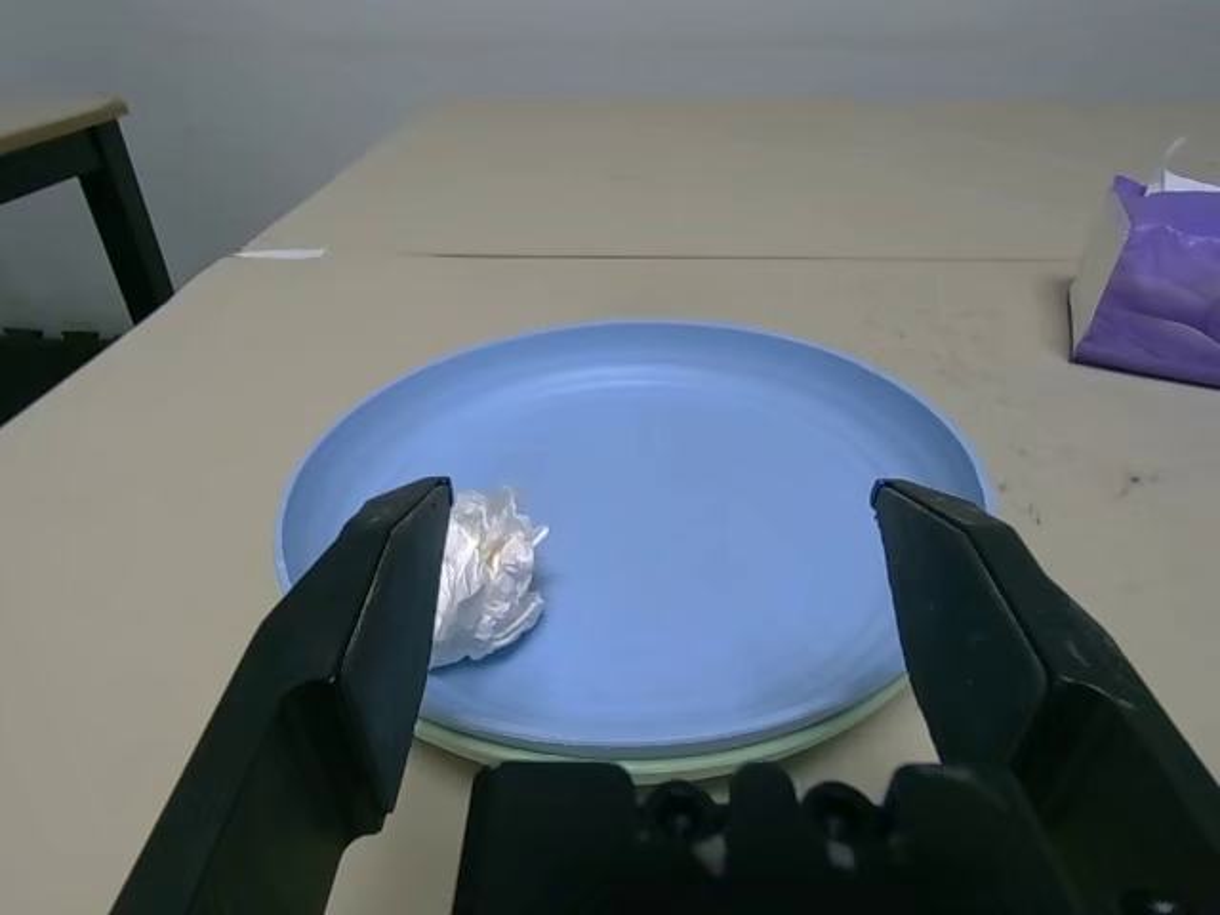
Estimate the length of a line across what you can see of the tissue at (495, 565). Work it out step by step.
Real size ~ 4.0 cm
Edge pixels: (483, 659), (505, 489)
Size in pixels = sqrt((505 - 483)**2 + (659 - 489)**2) = 171 px
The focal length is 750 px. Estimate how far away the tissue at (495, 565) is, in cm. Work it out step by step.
Depth = focal length * real size / size in pixels = 750 * 4.0 / 171 = 17.5 cm
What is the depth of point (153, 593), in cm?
21.2
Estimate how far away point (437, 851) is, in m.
0.15
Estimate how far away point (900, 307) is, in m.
0.38
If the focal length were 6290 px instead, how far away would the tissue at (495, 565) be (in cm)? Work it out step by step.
Depth = focal length * real size / size in pixels = 6290 * 4.0 / 171 = 147.1 cm
